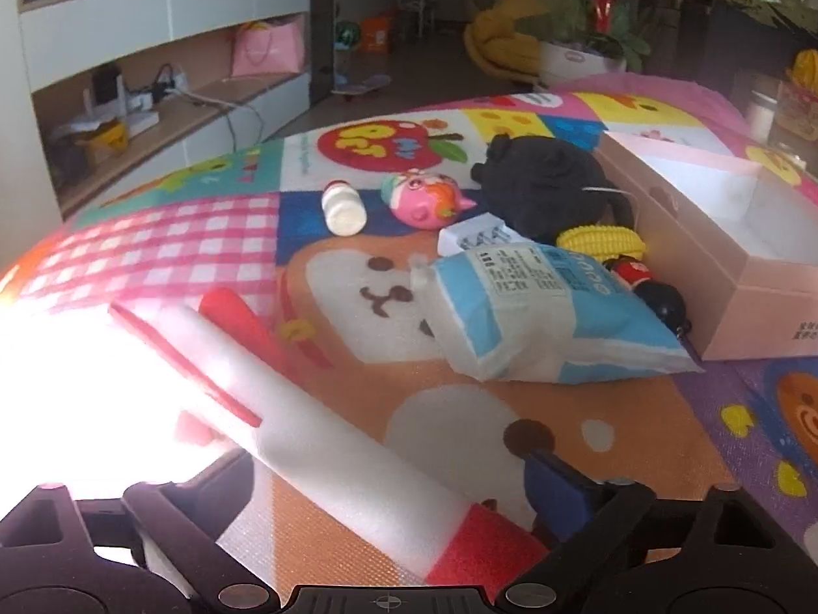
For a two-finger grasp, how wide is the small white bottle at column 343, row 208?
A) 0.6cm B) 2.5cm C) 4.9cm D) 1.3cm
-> B
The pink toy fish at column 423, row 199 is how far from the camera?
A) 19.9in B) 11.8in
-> B
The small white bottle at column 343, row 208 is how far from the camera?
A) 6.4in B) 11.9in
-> B
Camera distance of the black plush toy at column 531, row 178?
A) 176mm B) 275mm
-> B
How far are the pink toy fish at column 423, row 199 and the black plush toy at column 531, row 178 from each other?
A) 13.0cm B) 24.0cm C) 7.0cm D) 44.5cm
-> C
